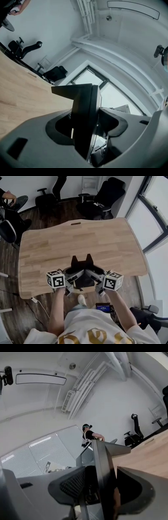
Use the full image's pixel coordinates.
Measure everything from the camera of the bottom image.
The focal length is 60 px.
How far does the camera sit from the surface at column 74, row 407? 8.5 feet
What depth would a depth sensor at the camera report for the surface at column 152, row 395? 3.3 feet
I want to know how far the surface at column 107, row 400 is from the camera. 6.7 feet
